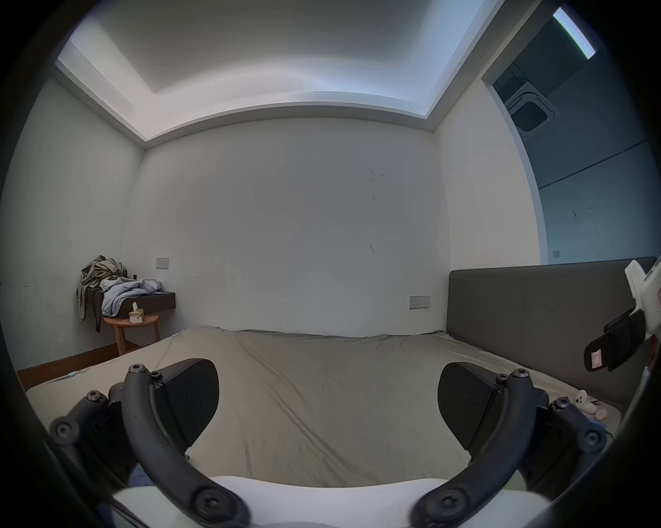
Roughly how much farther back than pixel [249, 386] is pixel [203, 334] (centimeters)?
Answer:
Close to 49 centimetres.
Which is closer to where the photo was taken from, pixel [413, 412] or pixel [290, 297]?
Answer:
It looks like pixel [413, 412] is nearer.
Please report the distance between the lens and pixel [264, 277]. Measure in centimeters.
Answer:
Maybe 137 centimetres.
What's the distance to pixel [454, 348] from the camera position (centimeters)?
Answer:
Approximately 101 centimetres.
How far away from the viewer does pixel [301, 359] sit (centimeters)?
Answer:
I'd say 95 centimetres.
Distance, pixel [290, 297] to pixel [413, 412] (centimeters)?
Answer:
My estimate is 107 centimetres.
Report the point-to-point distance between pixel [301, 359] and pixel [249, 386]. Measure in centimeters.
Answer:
Somewhere around 36 centimetres.
